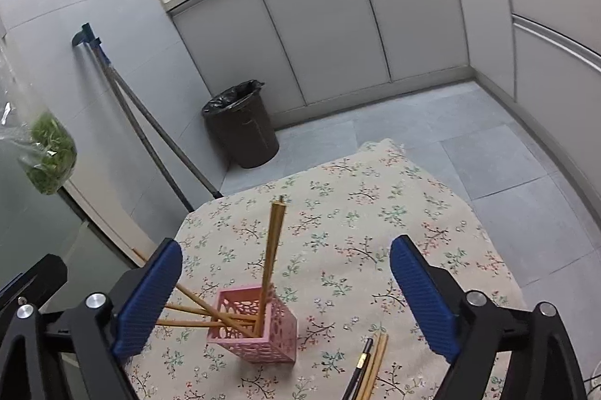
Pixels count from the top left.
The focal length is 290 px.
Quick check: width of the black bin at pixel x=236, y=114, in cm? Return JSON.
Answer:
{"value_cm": 23.0}
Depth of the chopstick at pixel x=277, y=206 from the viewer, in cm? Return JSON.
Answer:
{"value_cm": 27.4}
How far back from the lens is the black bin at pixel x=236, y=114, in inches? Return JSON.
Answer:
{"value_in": 42.1}
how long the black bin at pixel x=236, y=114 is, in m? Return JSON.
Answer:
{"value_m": 0.372}
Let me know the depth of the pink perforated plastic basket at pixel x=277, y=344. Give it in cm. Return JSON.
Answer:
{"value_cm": 28.4}
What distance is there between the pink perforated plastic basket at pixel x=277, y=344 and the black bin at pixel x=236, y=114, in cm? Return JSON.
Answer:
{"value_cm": 90.0}
